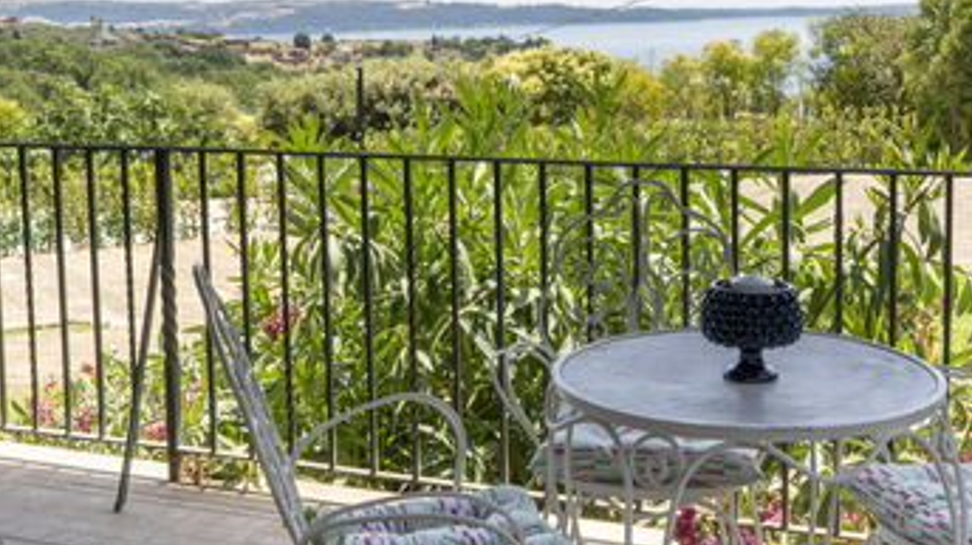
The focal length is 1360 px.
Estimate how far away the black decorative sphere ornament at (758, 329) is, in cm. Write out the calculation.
Edges: (751, 274), (751, 384)
Physical size ~ 16.5 cm
Apparent size = 384 - 274 = 110 px
Depth = focal length * physical size / apparent size = 1360 * 16.5 / 110 = 204.0 cm
